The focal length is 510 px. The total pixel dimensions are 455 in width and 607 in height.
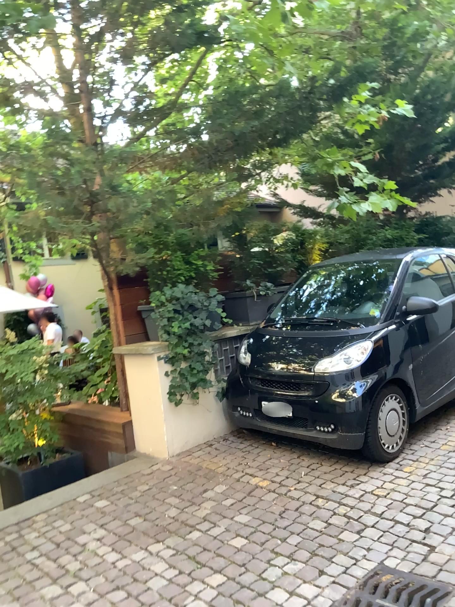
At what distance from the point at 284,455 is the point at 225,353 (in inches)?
47.1

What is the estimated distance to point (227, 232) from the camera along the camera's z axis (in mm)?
4797

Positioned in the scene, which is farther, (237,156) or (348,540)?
(237,156)

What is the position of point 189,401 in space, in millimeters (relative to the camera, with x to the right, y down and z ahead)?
(-316, 890, 4344)

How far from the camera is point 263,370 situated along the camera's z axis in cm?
400

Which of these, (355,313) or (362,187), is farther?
(362,187)

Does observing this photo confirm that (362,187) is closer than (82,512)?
No

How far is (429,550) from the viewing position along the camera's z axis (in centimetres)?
253

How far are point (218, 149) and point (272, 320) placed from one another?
1.58m

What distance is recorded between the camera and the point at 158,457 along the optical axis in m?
4.20

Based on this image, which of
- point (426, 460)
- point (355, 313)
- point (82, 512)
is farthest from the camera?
point (355, 313)

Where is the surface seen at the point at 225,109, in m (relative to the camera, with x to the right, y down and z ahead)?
(-0.01, -1.52, 4.11)

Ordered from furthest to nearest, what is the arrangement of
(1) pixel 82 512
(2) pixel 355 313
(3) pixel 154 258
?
(3) pixel 154 258 → (2) pixel 355 313 → (1) pixel 82 512

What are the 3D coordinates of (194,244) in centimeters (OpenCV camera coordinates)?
(-30, -49, 469)

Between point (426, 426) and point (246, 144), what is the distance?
2.81 metres

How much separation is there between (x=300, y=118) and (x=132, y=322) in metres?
2.37

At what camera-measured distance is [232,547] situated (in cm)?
273

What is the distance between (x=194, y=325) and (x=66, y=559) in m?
2.09

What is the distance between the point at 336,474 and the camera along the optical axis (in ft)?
11.5

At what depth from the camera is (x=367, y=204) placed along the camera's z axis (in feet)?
14.9

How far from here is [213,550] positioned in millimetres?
2719

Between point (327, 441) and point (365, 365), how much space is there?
61 cm

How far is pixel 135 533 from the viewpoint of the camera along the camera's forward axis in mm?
2980
